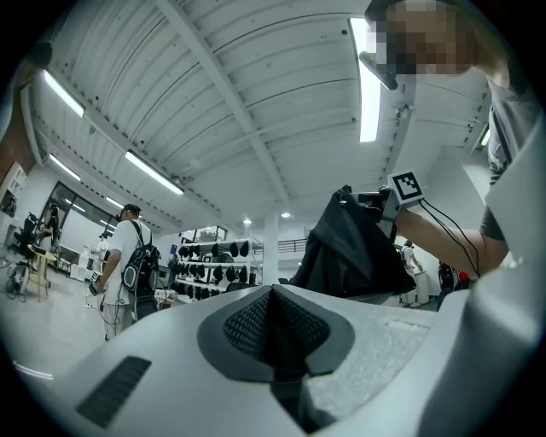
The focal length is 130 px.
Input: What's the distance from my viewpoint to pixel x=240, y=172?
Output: 222.9 centimetres
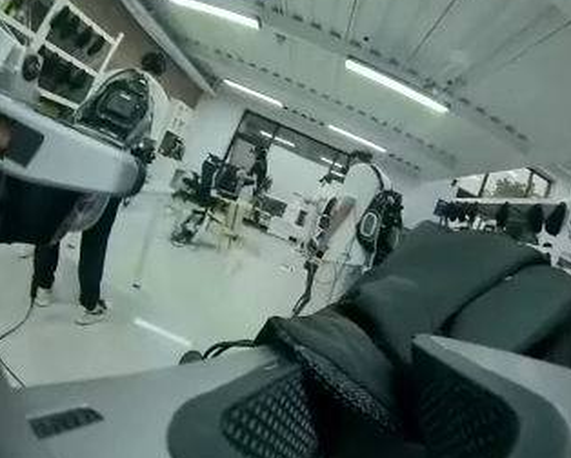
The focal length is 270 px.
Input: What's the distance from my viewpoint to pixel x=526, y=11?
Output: 103.5 centimetres
